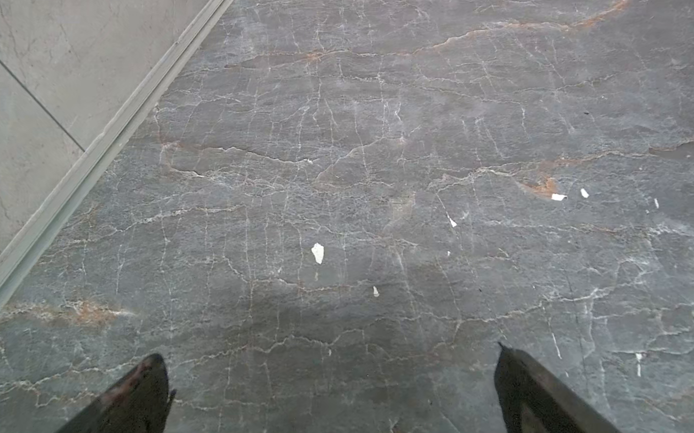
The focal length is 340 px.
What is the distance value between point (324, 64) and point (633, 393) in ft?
0.785

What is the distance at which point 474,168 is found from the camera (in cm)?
19.3

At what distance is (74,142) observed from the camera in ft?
0.878

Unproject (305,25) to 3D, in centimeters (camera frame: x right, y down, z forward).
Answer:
(-3.5, -15.3, 27.4)

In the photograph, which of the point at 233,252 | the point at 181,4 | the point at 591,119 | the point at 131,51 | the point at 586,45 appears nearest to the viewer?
the point at 233,252

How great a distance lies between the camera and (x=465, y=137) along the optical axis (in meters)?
0.206

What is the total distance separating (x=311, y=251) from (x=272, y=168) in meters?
0.058

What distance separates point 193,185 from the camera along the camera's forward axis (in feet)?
0.645

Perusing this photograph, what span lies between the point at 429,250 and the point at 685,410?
0.105 m

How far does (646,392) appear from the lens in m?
0.138

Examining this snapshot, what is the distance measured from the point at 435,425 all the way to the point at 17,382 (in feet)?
0.584

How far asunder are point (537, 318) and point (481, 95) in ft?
0.448

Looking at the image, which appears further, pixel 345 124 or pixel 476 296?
pixel 345 124

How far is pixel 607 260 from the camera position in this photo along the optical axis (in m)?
0.164

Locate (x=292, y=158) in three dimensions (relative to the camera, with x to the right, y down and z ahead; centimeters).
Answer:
(-3.4, -3.4, 20.3)

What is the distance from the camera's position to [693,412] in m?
0.135

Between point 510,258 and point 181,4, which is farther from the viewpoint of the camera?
point 181,4

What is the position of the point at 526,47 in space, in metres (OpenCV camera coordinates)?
(0.133, -0.118, 0.245)

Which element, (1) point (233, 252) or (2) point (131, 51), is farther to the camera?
(2) point (131, 51)

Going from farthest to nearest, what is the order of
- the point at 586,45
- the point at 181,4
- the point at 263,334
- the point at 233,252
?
the point at 181,4 > the point at 586,45 > the point at 233,252 > the point at 263,334

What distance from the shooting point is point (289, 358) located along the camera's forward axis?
0.489 ft

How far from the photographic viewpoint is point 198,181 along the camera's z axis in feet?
0.649

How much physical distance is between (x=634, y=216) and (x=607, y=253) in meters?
0.029
